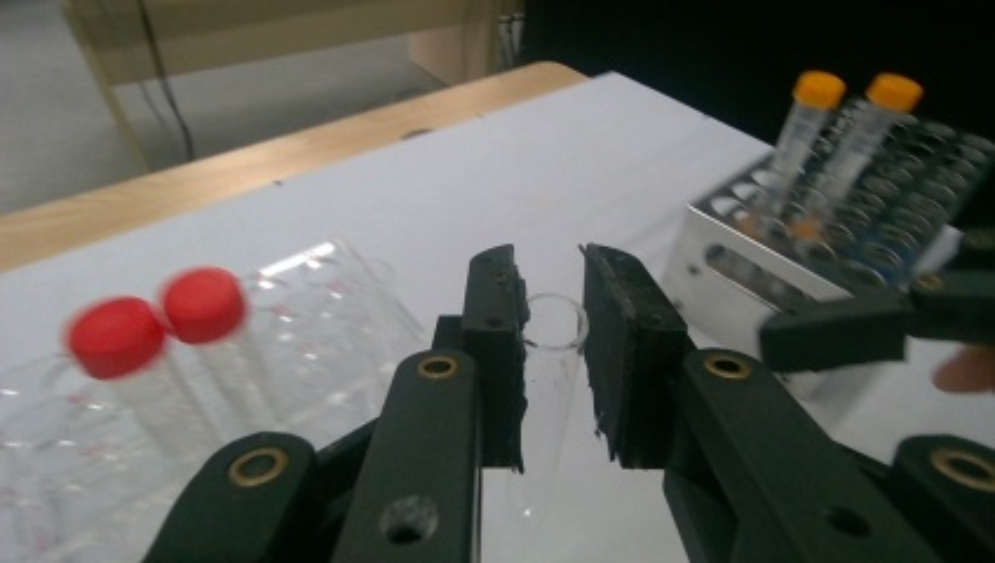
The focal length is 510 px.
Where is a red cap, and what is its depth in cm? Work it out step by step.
Position in the image: (202, 296)
Edges: (193, 271), (215, 338)
Size in pixels = √((215 − 193)² + (338 − 271)²) = 71 px
Physical size ≈ 2.1 cm
Depth = focal length × physical size / size in pixels = 510 × 2.1 / 71 = 15.1 cm
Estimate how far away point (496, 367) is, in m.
0.080
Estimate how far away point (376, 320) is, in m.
0.210
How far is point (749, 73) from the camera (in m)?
0.950
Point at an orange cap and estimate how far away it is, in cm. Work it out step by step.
Position in the image: (820, 87)
Edges: (797, 82), (841, 97)
Size in pixels = √((841 − 797)² + (97 − 82)²) = 46 px
Physical size ≈ 2.4 cm
Depth = focal length × physical size / size in pixels = 510 × 2.4 / 46 = 26.6 cm
